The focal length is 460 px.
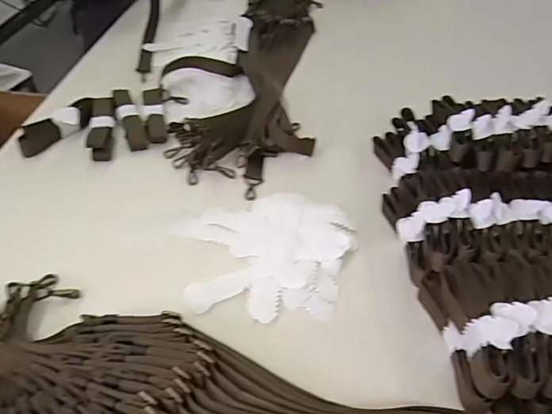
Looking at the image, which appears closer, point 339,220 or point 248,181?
point 339,220

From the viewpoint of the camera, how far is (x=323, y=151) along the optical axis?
955mm

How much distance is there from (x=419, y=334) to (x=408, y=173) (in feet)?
1.068

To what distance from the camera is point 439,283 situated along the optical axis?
669mm

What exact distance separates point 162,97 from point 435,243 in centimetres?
68.1

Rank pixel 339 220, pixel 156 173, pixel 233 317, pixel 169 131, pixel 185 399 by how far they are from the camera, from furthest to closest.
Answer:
pixel 169 131 → pixel 156 173 → pixel 339 220 → pixel 233 317 → pixel 185 399

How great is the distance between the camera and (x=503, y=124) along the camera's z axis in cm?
83.1

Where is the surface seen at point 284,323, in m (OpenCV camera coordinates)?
(0.012, 0.168, 0.667)

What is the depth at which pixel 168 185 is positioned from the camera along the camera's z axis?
0.861 meters

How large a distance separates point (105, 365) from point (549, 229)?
0.674 m

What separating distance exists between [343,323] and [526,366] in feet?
0.763

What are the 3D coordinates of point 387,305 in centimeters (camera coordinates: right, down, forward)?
(16.8, 14.9, 69.4)

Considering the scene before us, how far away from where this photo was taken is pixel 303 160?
94.2 centimetres

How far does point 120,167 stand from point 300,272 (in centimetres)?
41.9

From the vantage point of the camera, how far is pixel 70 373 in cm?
54.9

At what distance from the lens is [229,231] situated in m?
0.780

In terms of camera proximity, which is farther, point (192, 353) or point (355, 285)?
point (355, 285)

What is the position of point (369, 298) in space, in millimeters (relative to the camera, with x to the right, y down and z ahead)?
(142, 140, 703)

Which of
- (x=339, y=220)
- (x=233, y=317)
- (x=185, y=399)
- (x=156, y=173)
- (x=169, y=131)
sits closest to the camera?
(x=185, y=399)

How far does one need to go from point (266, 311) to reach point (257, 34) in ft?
2.967

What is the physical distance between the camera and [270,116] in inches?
38.61

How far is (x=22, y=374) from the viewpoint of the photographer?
1.785ft

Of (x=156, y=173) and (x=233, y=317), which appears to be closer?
(x=233, y=317)
